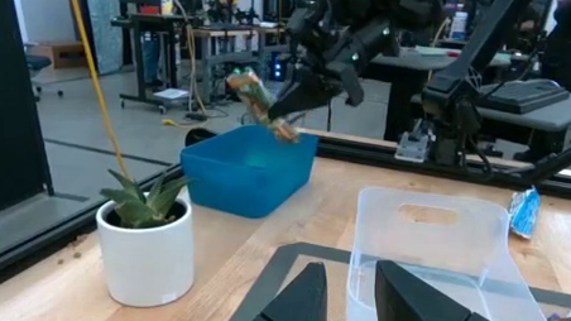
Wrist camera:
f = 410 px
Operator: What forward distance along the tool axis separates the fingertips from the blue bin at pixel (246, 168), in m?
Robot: 0.384
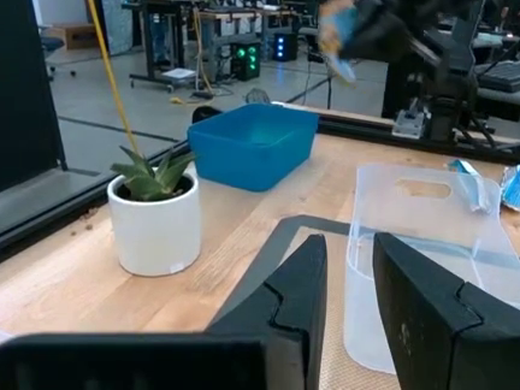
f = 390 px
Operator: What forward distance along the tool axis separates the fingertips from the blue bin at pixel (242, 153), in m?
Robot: 0.386
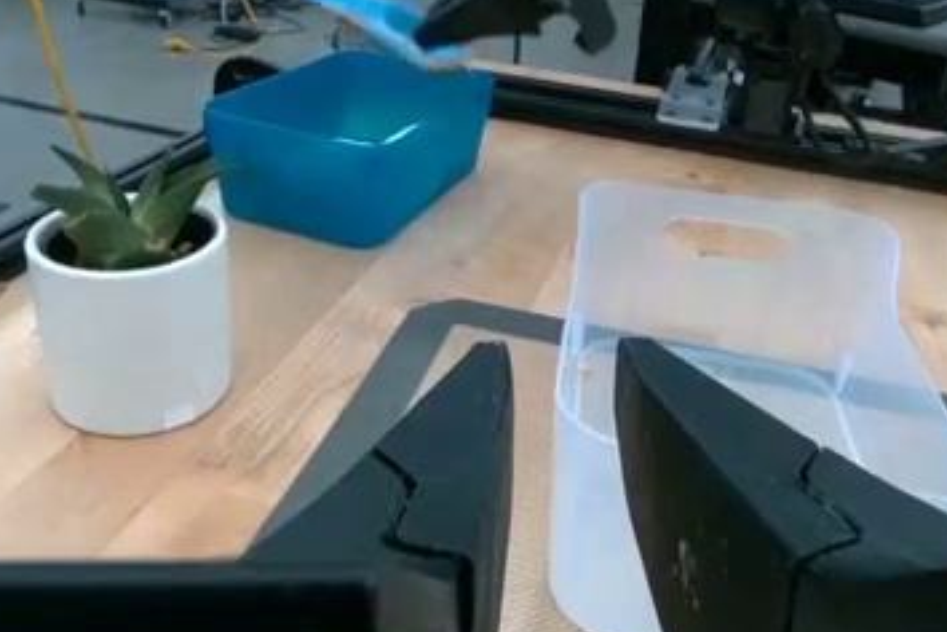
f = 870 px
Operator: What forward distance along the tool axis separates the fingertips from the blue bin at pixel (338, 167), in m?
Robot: 0.384
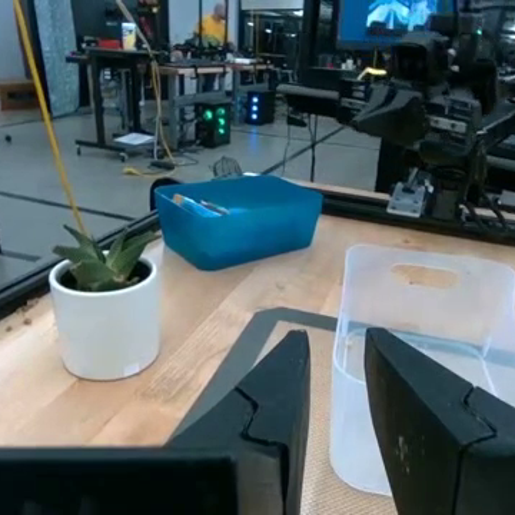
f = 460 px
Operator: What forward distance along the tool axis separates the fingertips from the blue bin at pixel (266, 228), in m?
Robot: 0.435
